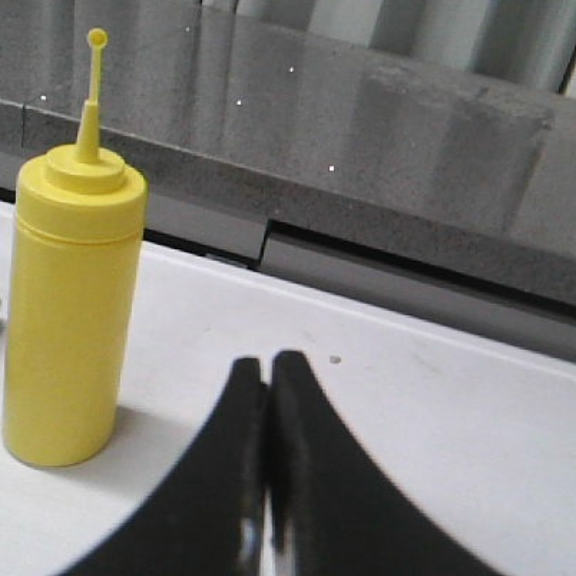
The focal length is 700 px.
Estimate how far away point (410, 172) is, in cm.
64.3
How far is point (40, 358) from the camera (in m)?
0.351
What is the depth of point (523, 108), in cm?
95.2
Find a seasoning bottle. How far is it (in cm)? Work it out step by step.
Location: (79, 209)
Edge pixels: (13, 243), (137, 252)
Apparent span = √((137 - 13)² + (252 - 243)²) = 124 px
Real span ≈ 5.8 cm
Distance from the camera = focal length × real span / apparent span = 700 × 5.8 / 124 = 32.7 cm
